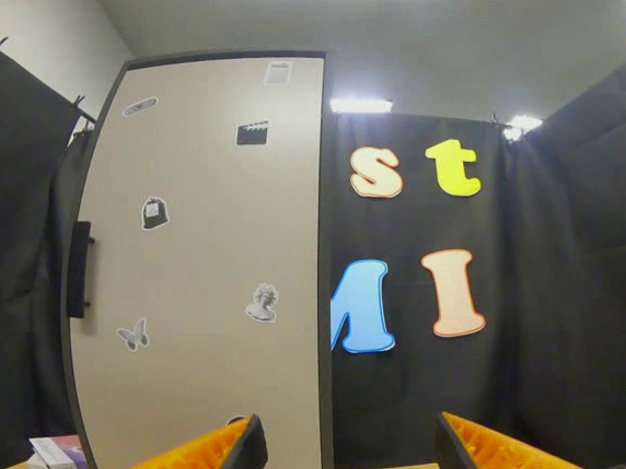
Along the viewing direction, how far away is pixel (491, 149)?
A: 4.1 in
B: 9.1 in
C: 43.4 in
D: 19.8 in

C: 43.4 in

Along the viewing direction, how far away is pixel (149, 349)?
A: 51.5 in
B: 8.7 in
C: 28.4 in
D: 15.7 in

D: 15.7 in

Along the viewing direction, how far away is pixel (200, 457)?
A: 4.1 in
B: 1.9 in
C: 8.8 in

A: 4.1 in

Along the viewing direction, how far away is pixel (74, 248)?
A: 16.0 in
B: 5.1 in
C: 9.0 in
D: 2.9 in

A: 16.0 in

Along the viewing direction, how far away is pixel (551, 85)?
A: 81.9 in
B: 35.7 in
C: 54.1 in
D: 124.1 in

A: 81.9 in

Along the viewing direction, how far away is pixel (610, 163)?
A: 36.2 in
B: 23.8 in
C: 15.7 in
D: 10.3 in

B: 23.8 in

